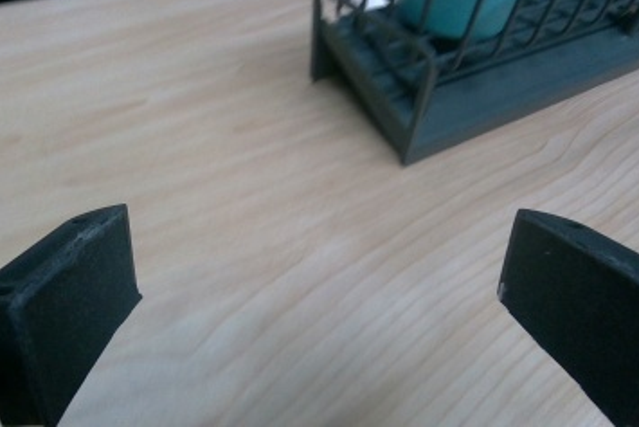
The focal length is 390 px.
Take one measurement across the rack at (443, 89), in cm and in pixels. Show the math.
True size ≈ 19.9 cm
Opposite edges: (314, 79), (612, 79)
Size in the image = 612 - 314 = 298 px
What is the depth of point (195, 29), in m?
0.30
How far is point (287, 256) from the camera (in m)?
0.17
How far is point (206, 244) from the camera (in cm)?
17.3
